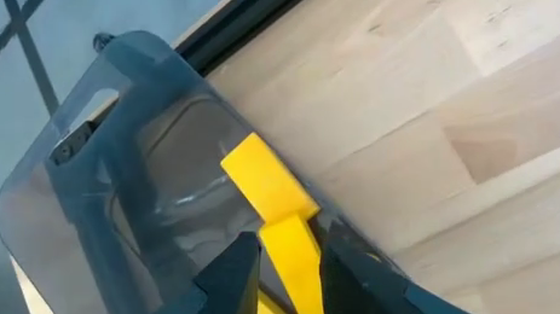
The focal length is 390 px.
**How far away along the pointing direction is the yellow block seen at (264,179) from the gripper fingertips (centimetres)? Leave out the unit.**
12.2

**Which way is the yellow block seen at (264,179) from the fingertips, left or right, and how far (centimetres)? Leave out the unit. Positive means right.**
-0.2

